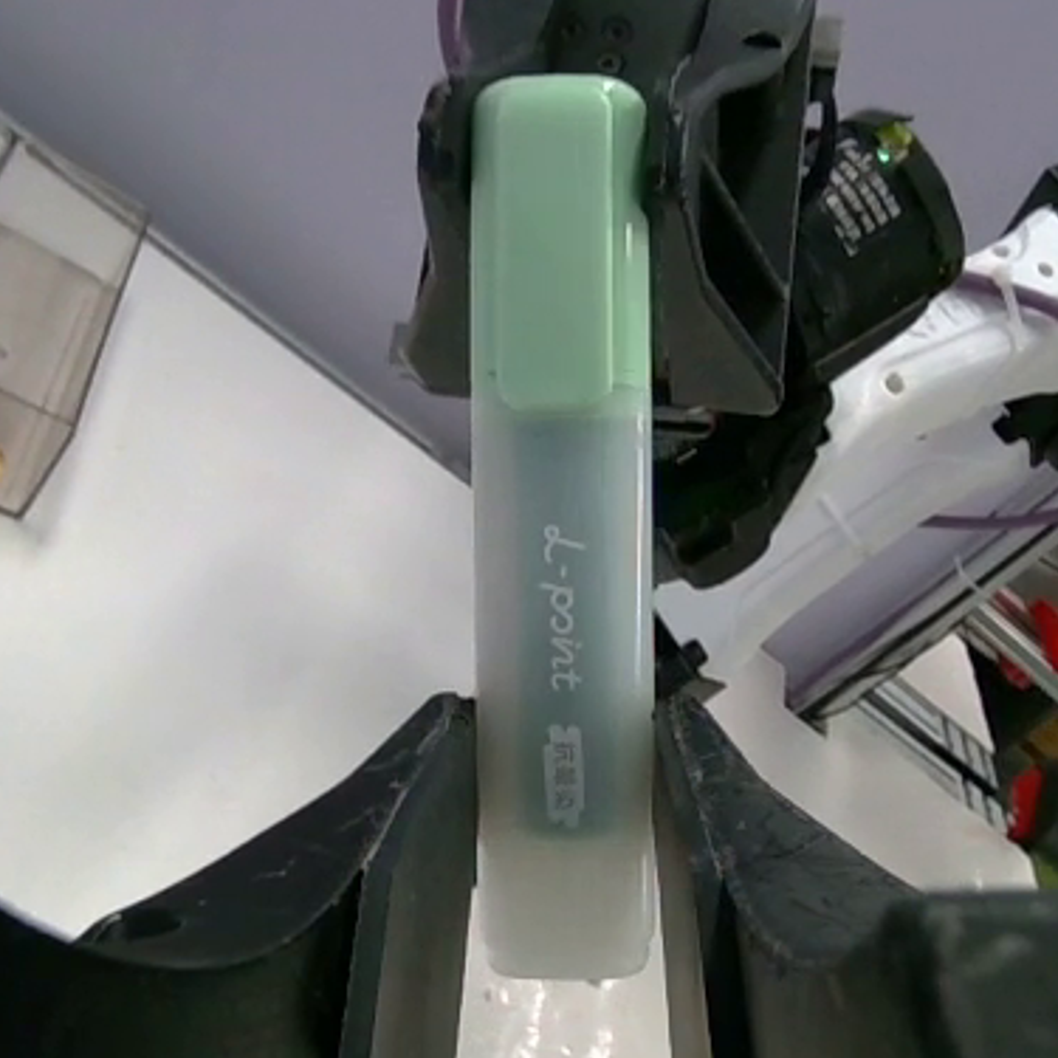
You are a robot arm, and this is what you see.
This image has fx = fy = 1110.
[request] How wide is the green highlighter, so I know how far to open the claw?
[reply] 22 millimeters.
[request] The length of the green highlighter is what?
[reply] 117 millimeters.
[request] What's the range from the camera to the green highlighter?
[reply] 138 millimeters.
